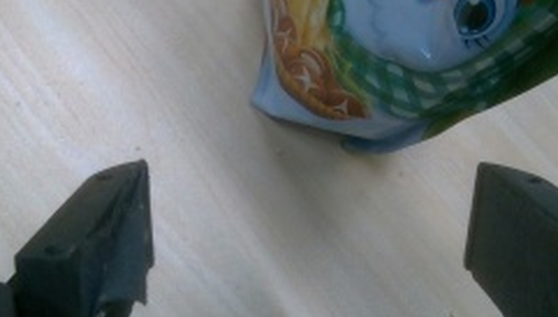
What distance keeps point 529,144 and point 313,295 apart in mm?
122

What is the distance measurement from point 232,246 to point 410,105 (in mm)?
66

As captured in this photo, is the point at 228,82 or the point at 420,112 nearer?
the point at 420,112

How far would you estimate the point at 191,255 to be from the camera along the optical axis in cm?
14.5

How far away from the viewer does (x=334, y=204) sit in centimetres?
16.9

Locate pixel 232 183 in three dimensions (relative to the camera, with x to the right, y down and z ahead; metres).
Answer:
(-0.015, 0.008, 0.159)

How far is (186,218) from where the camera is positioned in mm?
149

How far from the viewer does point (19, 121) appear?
0.468 ft

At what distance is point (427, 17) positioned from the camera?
0.12 meters

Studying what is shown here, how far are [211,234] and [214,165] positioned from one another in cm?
2.3

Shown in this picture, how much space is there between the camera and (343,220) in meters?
0.17

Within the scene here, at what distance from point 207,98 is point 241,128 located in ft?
0.05

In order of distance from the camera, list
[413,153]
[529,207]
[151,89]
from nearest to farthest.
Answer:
[529,207] < [151,89] < [413,153]

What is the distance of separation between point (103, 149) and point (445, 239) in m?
0.12

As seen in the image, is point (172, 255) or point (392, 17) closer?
point (392, 17)

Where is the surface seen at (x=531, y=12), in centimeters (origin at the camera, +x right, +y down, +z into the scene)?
(4.7, -2.7, 9.6)

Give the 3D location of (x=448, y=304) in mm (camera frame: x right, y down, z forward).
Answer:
(56, 48, 168)

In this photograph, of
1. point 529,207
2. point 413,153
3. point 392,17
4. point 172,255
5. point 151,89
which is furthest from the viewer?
point 413,153

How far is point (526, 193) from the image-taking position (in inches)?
3.44

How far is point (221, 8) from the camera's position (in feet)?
0.62

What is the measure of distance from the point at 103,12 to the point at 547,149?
18.6 centimetres

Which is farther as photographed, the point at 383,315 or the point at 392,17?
the point at 383,315

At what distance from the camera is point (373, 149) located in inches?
6.61
